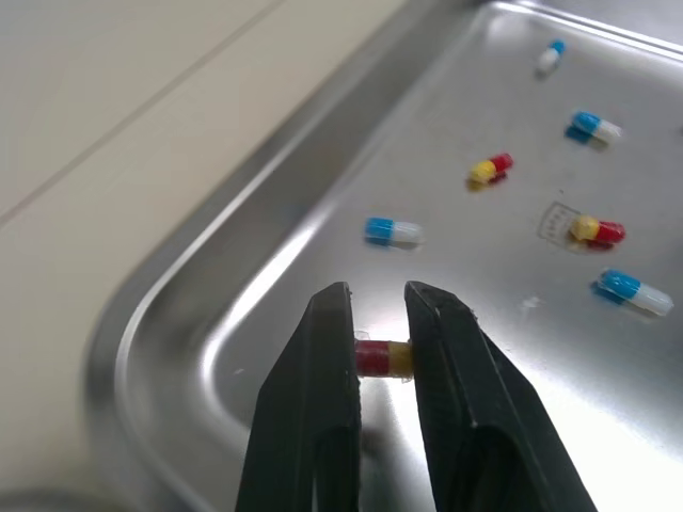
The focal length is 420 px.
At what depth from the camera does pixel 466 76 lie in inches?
8.13

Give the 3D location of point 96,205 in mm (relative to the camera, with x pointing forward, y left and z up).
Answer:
(173, 101, 22)

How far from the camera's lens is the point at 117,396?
4.45 inches

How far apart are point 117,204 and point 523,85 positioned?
19.2 centimetres

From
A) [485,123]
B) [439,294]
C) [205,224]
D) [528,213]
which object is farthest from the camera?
[485,123]

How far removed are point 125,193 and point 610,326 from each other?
190 millimetres

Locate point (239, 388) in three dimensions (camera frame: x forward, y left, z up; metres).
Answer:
(0.132, 0.032, -0.041)

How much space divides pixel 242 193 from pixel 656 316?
14.7 centimetres

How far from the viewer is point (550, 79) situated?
0.668ft

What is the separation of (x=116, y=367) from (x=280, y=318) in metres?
0.051

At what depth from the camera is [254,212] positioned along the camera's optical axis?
151 millimetres

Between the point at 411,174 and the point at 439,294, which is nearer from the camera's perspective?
the point at 439,294

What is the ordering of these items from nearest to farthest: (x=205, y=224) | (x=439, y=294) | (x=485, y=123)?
1. (x=439, y=294)
2. (x=205, y=224)
3. (x=485, y=123)

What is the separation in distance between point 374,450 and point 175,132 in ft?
0.519

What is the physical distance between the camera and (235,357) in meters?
0.137

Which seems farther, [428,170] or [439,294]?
[428,170]

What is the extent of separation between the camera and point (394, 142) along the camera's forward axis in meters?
0.185

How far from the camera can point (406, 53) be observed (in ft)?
0.639

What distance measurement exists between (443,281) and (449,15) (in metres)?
0.149

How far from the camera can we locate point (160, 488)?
103mm

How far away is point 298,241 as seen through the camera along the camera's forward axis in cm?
15.9

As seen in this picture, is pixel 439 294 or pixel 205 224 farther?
pixel 205 224

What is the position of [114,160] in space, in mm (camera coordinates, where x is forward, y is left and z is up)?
(185, 100, 43)
